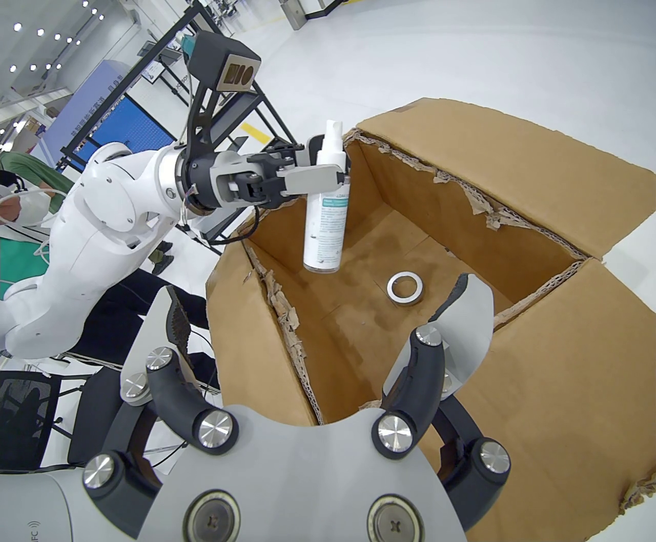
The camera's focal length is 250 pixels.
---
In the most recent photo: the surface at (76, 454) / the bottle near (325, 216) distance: 146.3 centimetres.
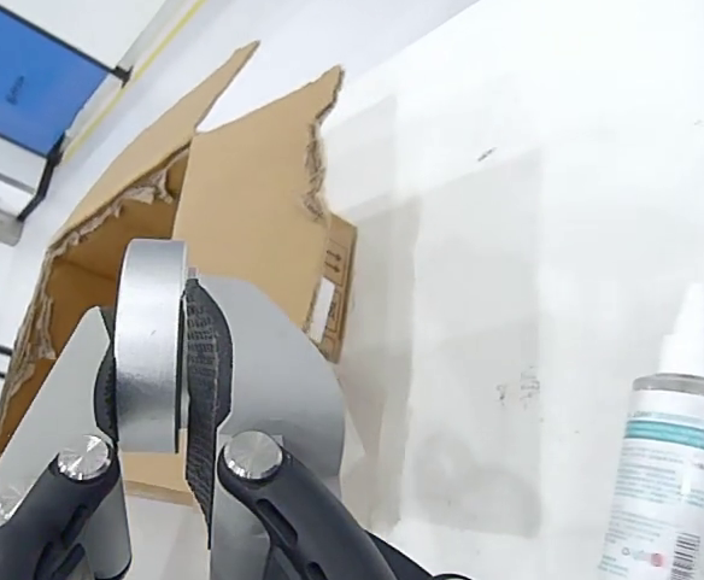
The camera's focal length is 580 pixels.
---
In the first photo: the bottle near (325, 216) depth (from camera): 23.0 centimetres.
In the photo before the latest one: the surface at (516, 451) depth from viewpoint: 12.9 centimetres.
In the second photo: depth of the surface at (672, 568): 23.3 centimetres.
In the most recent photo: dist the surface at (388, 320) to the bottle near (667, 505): 21.7 centimetres.
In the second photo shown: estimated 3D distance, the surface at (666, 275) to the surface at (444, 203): 15.9 centimetres.
